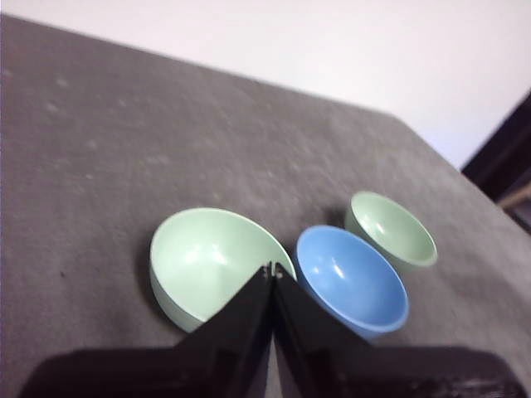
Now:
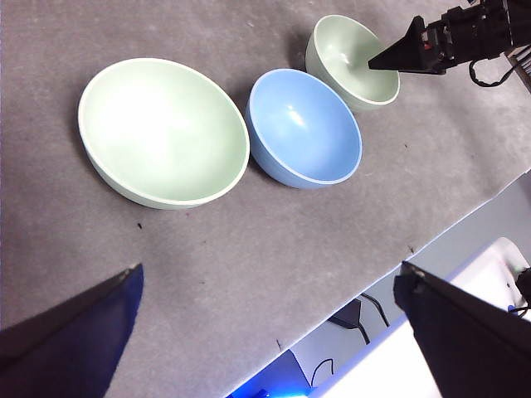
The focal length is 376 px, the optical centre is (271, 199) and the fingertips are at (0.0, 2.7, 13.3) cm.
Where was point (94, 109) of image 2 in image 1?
[163, 244]
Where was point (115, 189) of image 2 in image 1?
[169, 316]
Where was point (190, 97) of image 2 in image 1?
[244, 243]
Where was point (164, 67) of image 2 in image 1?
[225, 216]
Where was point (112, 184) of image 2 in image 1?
[168, 309]
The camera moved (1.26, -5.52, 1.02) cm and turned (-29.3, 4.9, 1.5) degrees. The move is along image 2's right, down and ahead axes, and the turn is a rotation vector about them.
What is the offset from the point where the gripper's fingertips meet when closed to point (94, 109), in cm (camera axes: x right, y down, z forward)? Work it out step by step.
Same point in image 1: (163, 244)
Lens distortion: small
With the camera's turn undone = (163, 244) rotated by (29.3, -4.9, -1.5) degrees = (116, 45)
Parallax in y = 45 − 109 = -64 px
Pixels from centre = 45 − 199 = -154 px
Depth = (focal length × move down − pixels from centre × move ahead) / parallax = (376 × (-5.52) − (-154) × 1.02) / (-64) = (-2075.52 − (-157.08)) / (-64) = -1918.44 / (-64) = 30.0 cm
Right of the camera = (x − centre x) × depth / focal length = (94 − 271) × 30.0 / 376 = -14.1 cm
Down from the camera = (y − centre y) × depth / focal length = (109 − 199) × 30.0 / 376 = -7.2 cm
Offset = (right, down, depth) − fingertips = (-14.1, -7.2, 30.0) − (0.0, 2.7, 13.3) = (-14.1, -9.9, 16.7) cm
Would closing now pinch that exact spot? no
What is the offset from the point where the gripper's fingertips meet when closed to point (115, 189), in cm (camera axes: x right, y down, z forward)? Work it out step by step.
Same point in image 1: (169, 316)
Lens distortion: small
With the camera's turn undone = (169, 316) rotated by (29.3, -4.9, -1.5) degrees = (137, 122)
Parallax in y = 122 − 189 = -67 px
Pixels from centre = 122 − 199 = -77 px
Depth = (focal length × move down − pixels from centre × move ahead) / parallax = (376 × (-5.52) − (-77) × 1.02) / (-67) = (-2075.52 − (-78.54)) / (-67) = -1996.98 / (-67) = 29.8 cm
Right of the camera = (x − centre x) × depth / focal length = (115 − 271) × 29.8 / 376 = -12.4 cm
Down from the camera = (y − centre y) × depth / focal length = (189 − 199) × 29.8 / 376 = -0.8 cm
Offset = (right, down, depth) − fingertips = (-12.4, -0.8, 29.8) − (0.0, 2.7, 13.3) = (-12.4, -3.5, 16.5) cm
Would closing now pinch that exact spot? no
